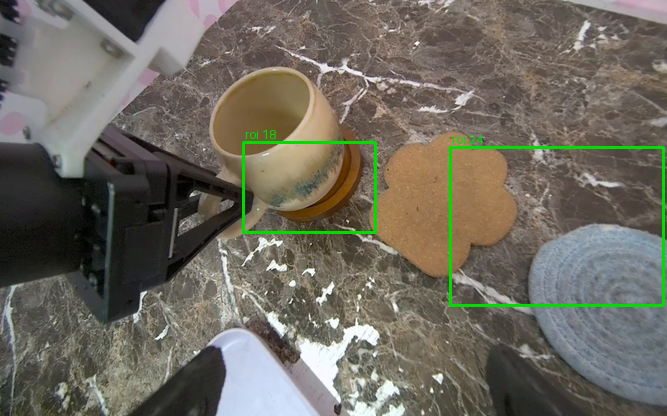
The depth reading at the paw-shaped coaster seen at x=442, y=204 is 23.3cm.
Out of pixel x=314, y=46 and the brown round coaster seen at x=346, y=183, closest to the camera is the brown round coaster seen at x=346, y=183.
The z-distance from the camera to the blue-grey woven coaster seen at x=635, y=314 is 16.7cm.
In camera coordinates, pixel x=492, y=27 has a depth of 29.3cm.
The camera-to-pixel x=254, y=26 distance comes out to 43.3cm.
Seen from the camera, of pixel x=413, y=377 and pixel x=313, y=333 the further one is pixel x=313, y=333.
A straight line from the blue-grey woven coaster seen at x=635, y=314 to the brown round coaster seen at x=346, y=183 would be 22.5cm long.
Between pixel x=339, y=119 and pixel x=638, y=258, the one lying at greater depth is pixel x=339, y=119.
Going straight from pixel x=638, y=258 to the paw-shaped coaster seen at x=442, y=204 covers 13.4cm.
